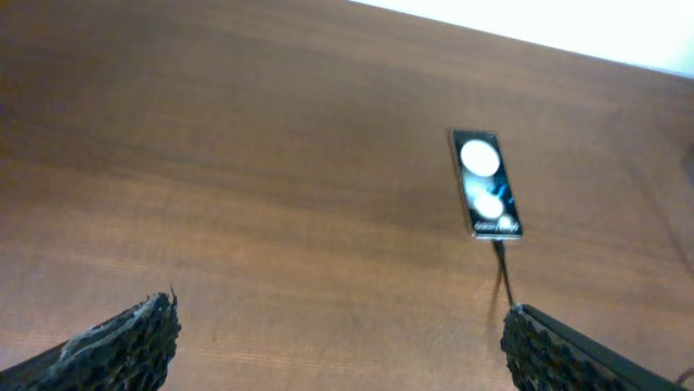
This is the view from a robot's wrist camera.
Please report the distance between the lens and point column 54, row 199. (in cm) Its depth is about 37.9 cm.
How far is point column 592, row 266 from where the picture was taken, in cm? The depth is 45.2 cm.
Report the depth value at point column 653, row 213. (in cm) Roughly 51.2 cm from the viewpoint.
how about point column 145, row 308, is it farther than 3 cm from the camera Yes.
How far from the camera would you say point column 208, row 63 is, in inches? 19.8 in, roughly.
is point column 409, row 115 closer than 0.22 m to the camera No.
